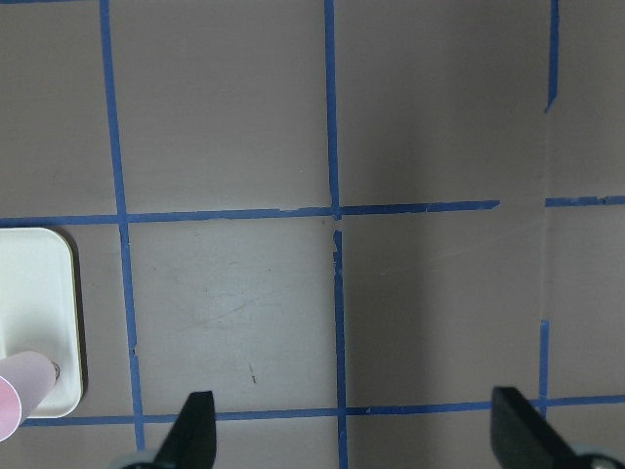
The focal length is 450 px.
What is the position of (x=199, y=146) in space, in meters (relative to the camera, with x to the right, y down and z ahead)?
(-0.127, -0.099, 0.499)

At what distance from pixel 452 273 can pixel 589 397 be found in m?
0.229

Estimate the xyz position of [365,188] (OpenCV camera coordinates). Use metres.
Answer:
(0.057, -0.054, 0.507)

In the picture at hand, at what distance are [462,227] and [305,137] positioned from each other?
0.204m

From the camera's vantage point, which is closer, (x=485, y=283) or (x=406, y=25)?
(x=406, y=25)

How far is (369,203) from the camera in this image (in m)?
0.509

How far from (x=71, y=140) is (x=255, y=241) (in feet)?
0.751

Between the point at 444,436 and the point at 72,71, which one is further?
the point at 444,436

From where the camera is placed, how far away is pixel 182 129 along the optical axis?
0.496m

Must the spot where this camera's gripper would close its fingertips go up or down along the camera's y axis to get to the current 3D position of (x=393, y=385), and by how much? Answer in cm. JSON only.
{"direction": "down", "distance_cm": 11.9}

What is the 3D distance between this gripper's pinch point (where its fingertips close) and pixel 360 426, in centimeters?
41.9

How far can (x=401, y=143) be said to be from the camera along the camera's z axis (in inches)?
19.75

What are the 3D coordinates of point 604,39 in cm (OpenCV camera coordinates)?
(31.7, -21.5, 49.2)

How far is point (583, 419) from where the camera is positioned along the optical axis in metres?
0.545

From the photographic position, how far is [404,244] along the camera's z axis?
516 millimetres

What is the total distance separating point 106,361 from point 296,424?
234 mm

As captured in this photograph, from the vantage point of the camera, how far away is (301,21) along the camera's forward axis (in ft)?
1.589

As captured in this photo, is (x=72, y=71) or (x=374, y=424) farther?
(x=374, y=424)

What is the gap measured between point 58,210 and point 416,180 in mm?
402

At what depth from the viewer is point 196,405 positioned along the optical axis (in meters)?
0.134

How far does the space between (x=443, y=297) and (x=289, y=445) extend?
0.835 ft

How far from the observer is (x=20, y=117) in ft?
1.614

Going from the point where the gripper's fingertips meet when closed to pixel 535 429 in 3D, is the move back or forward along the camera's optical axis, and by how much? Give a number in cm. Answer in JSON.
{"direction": "back", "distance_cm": 4.2}

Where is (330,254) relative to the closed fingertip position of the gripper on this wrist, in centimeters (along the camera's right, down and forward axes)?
(0.5, -3.7, 35.5)

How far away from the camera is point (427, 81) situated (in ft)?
1.621
